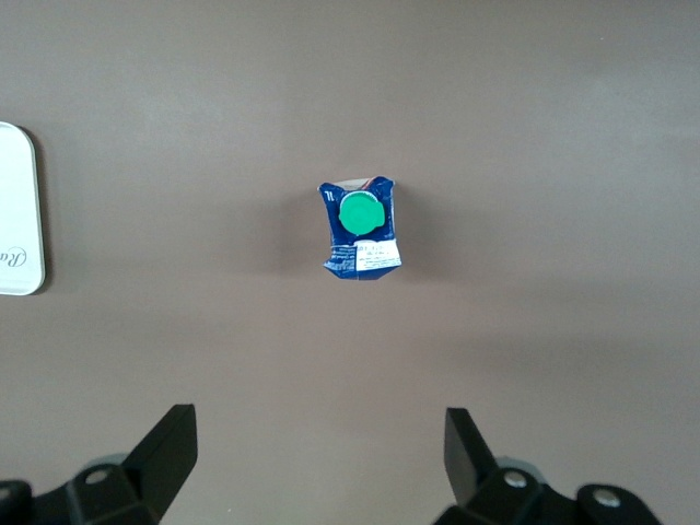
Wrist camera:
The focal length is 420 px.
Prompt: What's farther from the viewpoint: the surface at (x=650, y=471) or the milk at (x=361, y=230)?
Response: The surface at (x=650, y=471) is deeper.

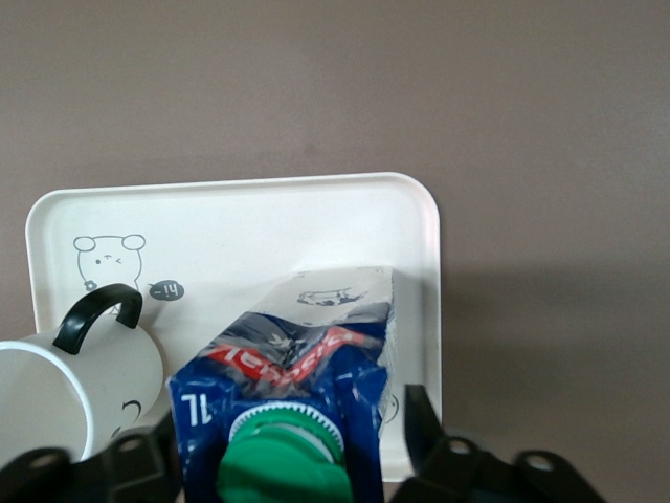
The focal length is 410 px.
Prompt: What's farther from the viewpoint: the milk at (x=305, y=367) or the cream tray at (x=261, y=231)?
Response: The cream tray is deeper.

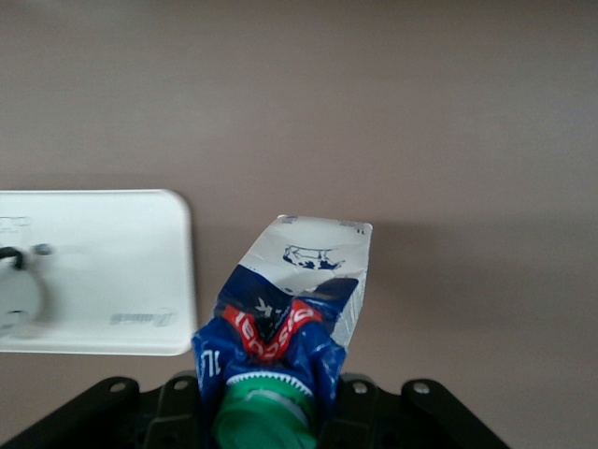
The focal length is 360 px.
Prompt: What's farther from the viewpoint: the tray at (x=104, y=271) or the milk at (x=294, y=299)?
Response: The tray is deeper.

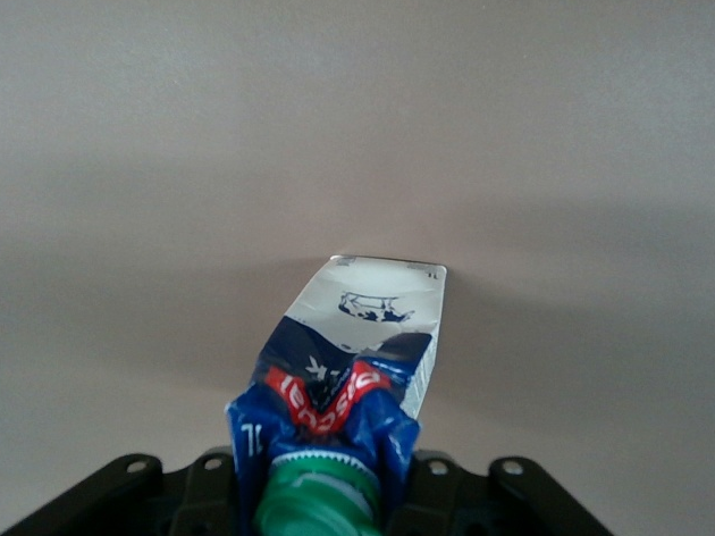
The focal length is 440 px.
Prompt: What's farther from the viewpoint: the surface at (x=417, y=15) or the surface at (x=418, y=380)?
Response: The surface at (x=417, y=15) is deeper.

